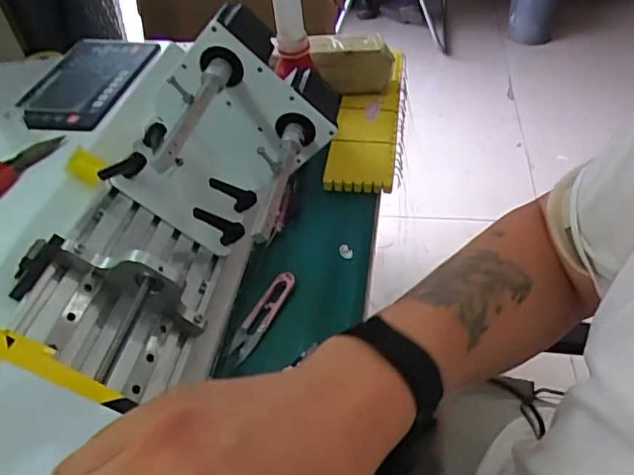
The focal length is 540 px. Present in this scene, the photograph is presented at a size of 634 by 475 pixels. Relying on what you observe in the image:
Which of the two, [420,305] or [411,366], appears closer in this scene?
[411,366]

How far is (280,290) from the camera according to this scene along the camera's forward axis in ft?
1.714

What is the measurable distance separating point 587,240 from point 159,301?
0.307 m

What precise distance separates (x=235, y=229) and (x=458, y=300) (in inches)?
8.71

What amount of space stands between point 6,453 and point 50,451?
2.0 centimetres

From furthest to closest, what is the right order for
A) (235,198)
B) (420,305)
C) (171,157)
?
(235,198)
(171,157)
(420,305)

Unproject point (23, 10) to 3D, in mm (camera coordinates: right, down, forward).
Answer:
(-491, -382, 936)

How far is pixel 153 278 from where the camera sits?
39.2cm

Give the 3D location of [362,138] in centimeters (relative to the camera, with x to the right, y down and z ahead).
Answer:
(5.9, -12.7, 68.7)

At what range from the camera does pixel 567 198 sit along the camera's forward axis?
373 millimetres

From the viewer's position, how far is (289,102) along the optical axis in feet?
1.573

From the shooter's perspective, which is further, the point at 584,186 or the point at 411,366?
the point at 584,186

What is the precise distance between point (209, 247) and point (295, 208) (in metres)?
0.140

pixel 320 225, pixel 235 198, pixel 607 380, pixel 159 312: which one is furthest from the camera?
pixel 320 225

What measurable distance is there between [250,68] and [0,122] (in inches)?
8.60

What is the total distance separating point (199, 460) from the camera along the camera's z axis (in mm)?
217

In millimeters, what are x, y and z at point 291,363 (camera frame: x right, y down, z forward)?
(-21, 106, 455)

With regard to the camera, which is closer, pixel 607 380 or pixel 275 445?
pixel 275 445

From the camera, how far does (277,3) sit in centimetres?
61.2

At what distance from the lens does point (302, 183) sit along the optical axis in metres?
0.617

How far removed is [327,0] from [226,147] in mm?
657

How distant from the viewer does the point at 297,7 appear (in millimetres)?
614

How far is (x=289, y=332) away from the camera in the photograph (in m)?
0.480
